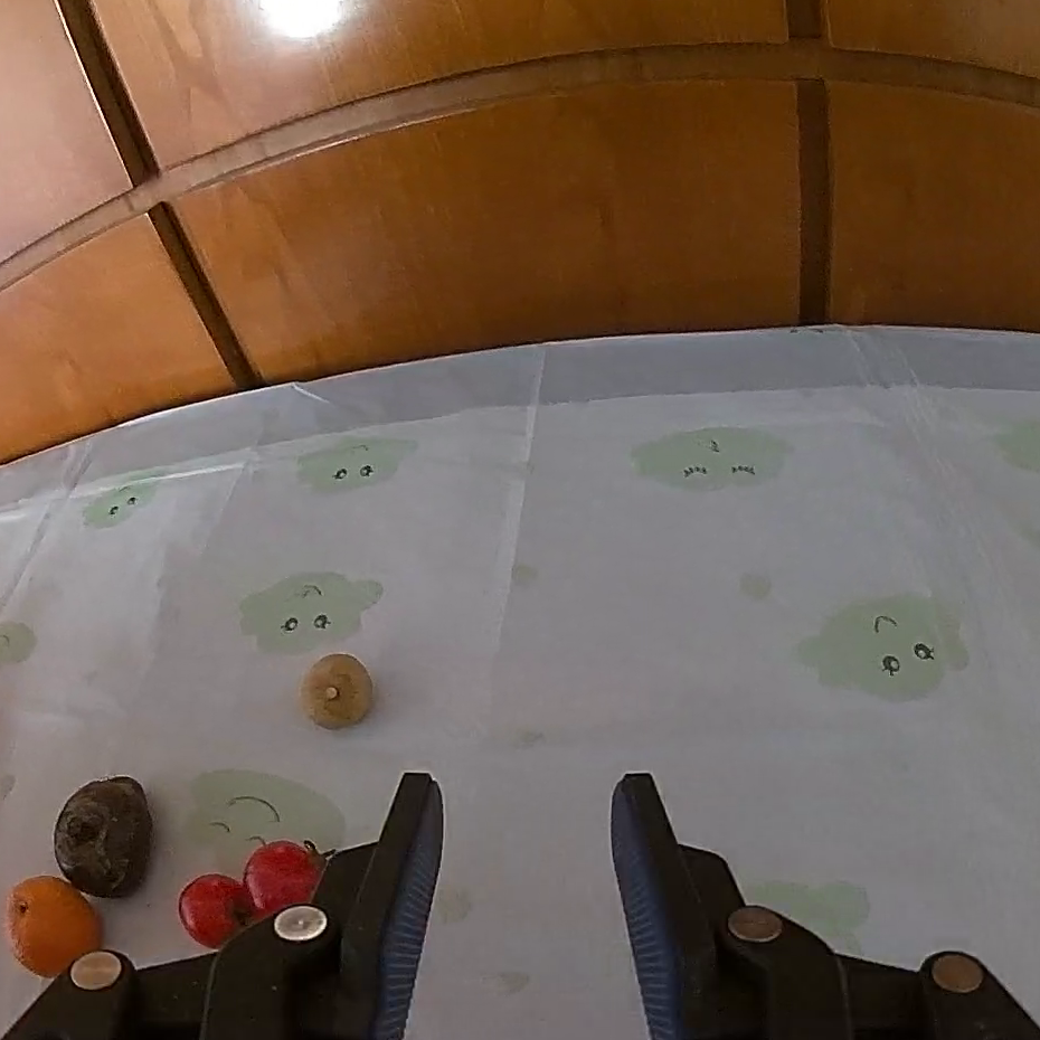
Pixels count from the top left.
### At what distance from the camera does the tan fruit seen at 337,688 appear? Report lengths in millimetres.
238 millimetres

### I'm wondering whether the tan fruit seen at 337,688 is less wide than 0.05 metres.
yep

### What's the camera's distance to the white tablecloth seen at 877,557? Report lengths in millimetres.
248 millimetres

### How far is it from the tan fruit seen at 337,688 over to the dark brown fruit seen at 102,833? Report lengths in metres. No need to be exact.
0.11 metres

